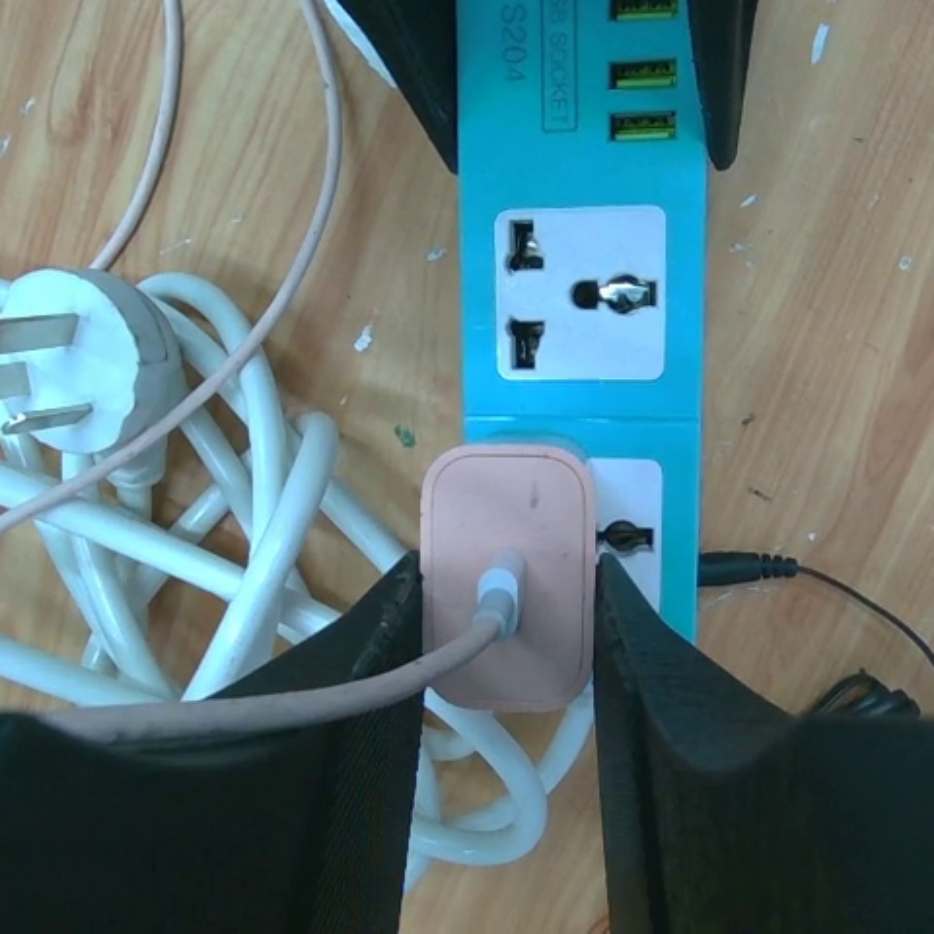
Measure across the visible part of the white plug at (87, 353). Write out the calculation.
Actual span ≈ 3.3 cm
Opposite edges: (30, 433), (135, 288)
Span in the image = sqrt((135 - 30)^2 + (433 - 288)^2) = 179 px
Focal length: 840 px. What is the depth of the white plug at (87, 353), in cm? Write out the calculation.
Depth = focal length * actual span / span in the image = 840 * 3.3 / 179 = 15.5 cm
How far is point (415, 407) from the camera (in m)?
0.203
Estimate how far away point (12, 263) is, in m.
0.198
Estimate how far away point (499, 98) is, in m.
0.162
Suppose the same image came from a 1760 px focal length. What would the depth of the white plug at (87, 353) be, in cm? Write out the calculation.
Depth = focal length * actual span / span in the image = 1760 * 3.3 / 179 = 32.4 cm
